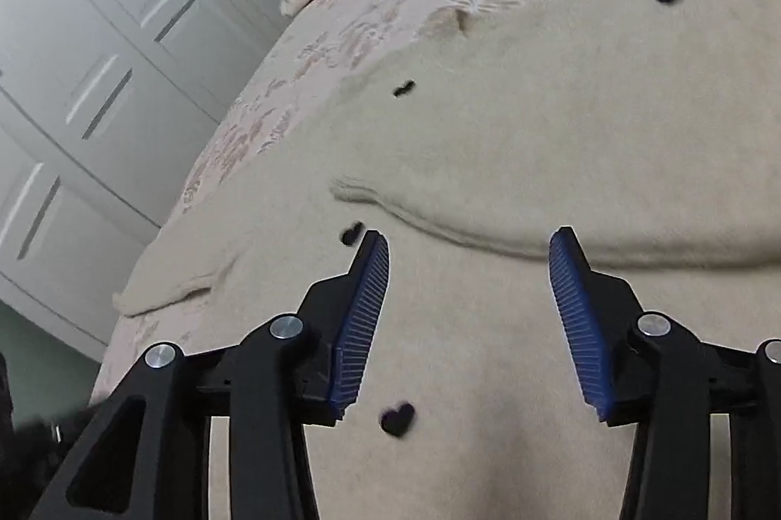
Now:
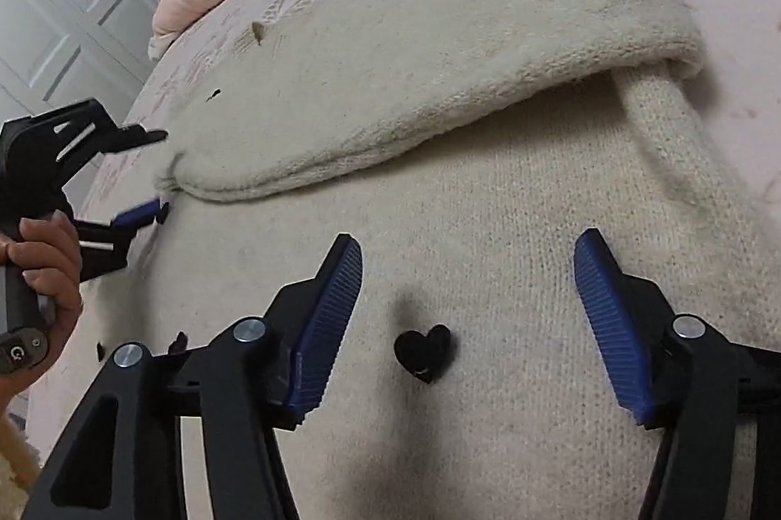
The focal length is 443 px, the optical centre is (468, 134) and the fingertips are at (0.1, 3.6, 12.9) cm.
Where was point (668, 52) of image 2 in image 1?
out of view
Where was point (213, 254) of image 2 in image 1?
[446, 301]
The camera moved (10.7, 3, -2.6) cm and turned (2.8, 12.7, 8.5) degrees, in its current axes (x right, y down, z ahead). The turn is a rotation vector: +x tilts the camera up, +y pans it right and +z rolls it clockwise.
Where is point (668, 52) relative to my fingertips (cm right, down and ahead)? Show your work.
Same point in image 1: out of view, so can't triangulate
Depth by eye ~ 11.7 cm
Right of the camera ~ 5.8 cm
Down from the camera ~ -2.4 cm
Offset = (right, down, depth) - fingertips = (5.8, -2.4, 11.7) - (0.1, 3.6, 12.9) = (5.7, -6.0, -1.2) cm
Would closing now pinch that exact spot? no
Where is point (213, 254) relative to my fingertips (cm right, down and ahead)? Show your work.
Same point in image 1: (446, 301)
Lens distortion: too large to triangulate
Depth by eye ~ 21.0 cm
Right of the camera ~ -14.1 cm
Down from the camera ~ 6.6 cm
Offset = (right, down, depth) - fingertips = (-14.1, 6.6, 21.0) - (0.1, 3.6, 12.9) = (-14.2, 3.0, 8.1) cm
Would closing now pinch that exact spot? no
